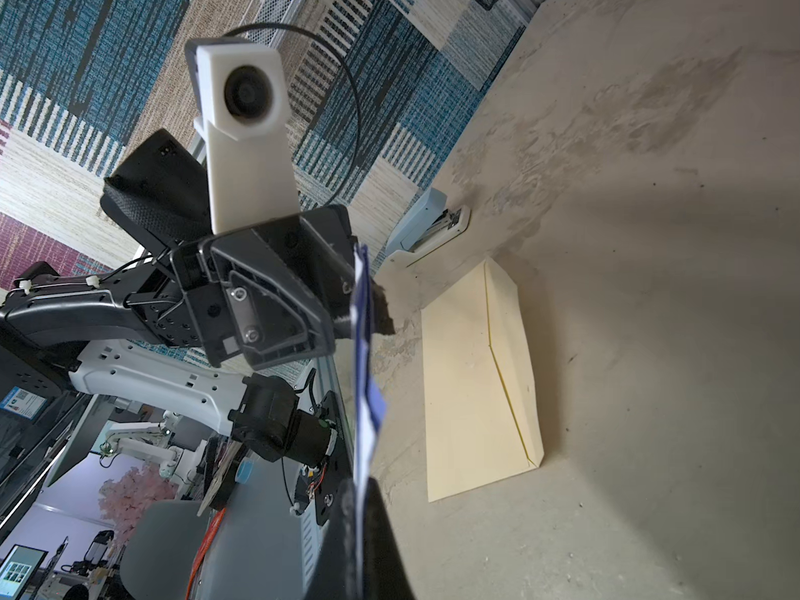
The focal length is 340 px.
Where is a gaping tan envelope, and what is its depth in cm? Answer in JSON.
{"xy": [479, 377], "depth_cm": 32.3}
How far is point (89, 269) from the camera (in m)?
0.677
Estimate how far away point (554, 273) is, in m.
0.305
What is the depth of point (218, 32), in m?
0.594
